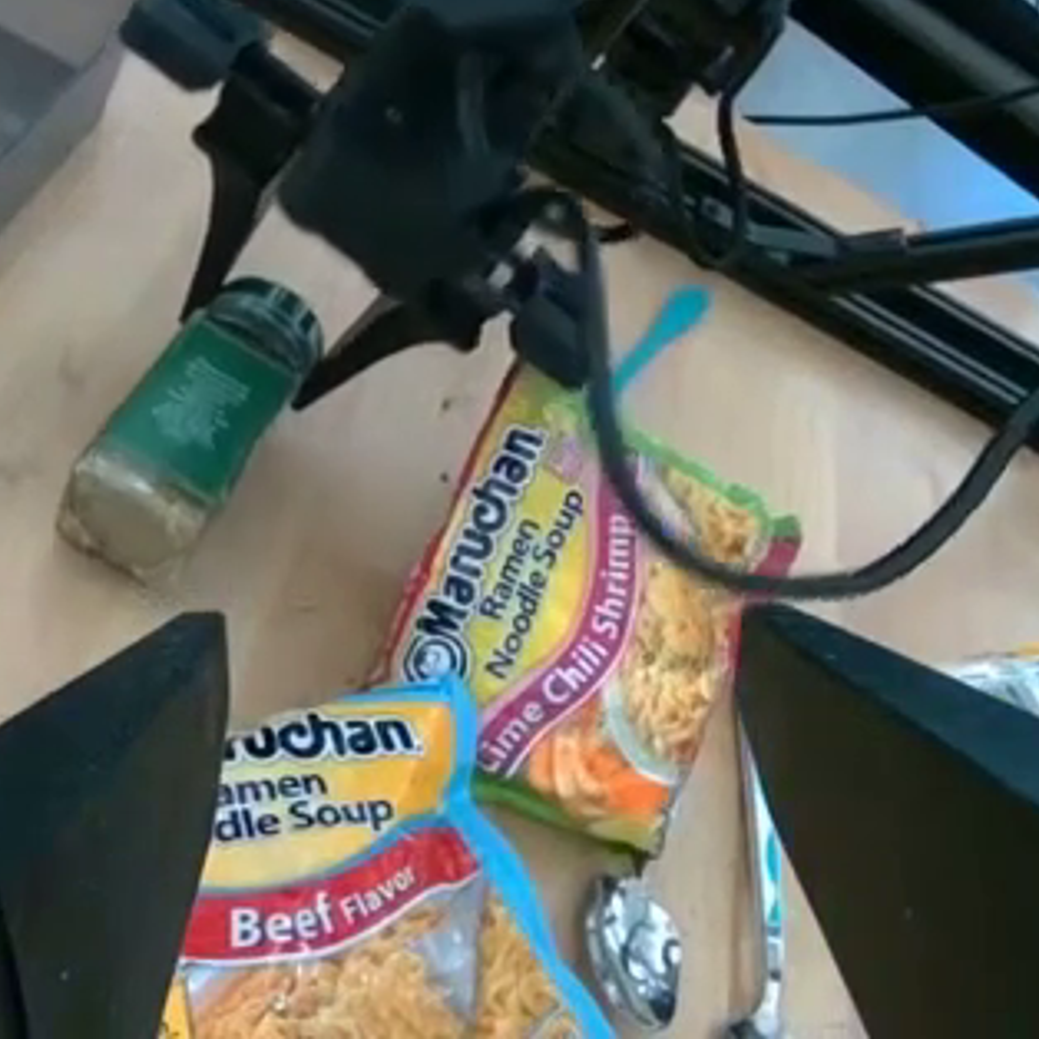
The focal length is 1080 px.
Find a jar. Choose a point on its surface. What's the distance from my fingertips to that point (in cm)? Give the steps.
Where the fingertips would meet: pixel (479, 642), depth: about 11.0 cm
Jar: pixel (160, 464), depth: about 32.5 cm
Ahead = object depth - fingertip depth = 32.5 - 11.0 = 21.5 cm
Right of the fingertips: about -7.6 cm
Down from the fingertips: about -1.6 cm
Total distance = sqrt(ahead^2 + right^2 + down^2) = sqrt(21.5^2 + (-7.6)^2 + (-1.6)^2) = 22.9 cm
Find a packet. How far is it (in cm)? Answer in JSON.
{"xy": [580, 630], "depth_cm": 34.7}
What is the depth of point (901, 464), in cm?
56.1
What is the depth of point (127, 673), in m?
0.089
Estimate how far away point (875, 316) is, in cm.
60.0
